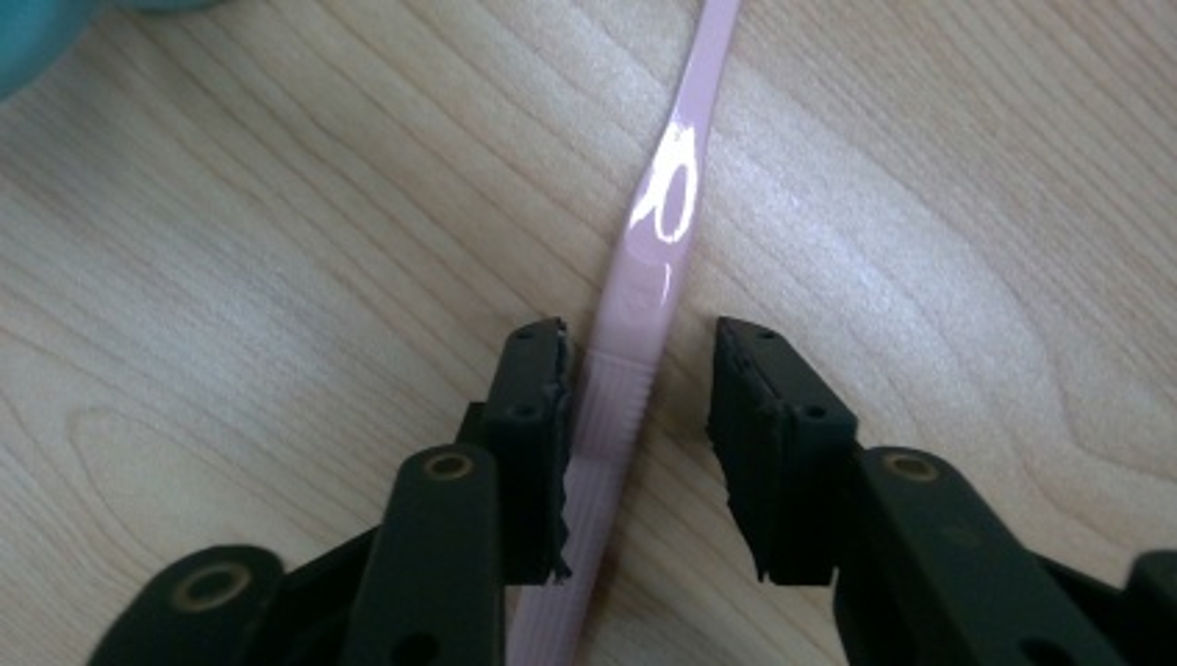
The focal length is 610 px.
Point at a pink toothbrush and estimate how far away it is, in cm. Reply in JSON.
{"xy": [631, 326], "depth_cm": 10.9}
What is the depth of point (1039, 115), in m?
0.10
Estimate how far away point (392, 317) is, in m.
0.11
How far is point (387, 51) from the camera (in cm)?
10.7
